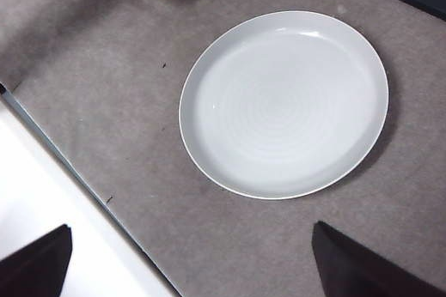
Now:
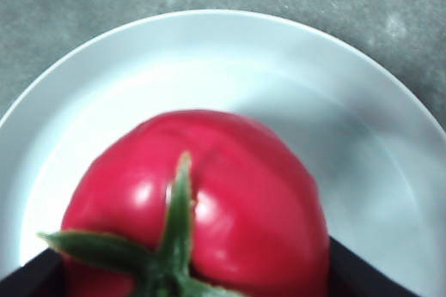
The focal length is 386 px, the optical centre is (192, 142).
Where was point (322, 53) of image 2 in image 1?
[311, 19]
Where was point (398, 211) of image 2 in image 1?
[352, 68]
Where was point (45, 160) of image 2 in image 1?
[208, 84]
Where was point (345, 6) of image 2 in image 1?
[321, 6]
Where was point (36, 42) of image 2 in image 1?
[198, 47]
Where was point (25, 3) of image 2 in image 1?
[192, 35]
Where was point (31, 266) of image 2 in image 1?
on the gripper
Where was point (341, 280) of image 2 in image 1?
on the gripper
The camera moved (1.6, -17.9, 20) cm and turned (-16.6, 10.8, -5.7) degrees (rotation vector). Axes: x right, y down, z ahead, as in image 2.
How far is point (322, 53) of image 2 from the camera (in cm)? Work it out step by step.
In image 1: (311, 19)
Lens distortion: small
Corrected for the turn = (311, 19) rotated by (16.6, -10.8, 5.7) degrees = (264, -101)
Shift in y = -101 − 53 = -154 px
Pixels from centre = -101 − 142 = -243 px
Depth = (focal length × move down − pixels from centre × move ahead) / shift = (386 × (-17.9) − (-243) × 20) / (-154) = (-6909.4 − (-4860)) / (-154) = -2049.4 / (-154) = 13.3 cm
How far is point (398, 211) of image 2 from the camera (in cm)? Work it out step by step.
In image 1: (352, 68)
Lens distortion: small
Corrected for the turn = (352, 68) rotated by (16.6, -10.8, 5.7) degrees = (295, -36)
Shift in y = -36 − 211 = -247 px
Pixels from centre = -36 − 142 = -178 px
Depth = (focal length × move down − pixels from centre × move ahead) / shift = (386 × (-17.9) − (-178) × 20) / (-247) = (-6909.4 − (-3560)) / (-247) = -3349.4 / (-247) = 13.6 cm
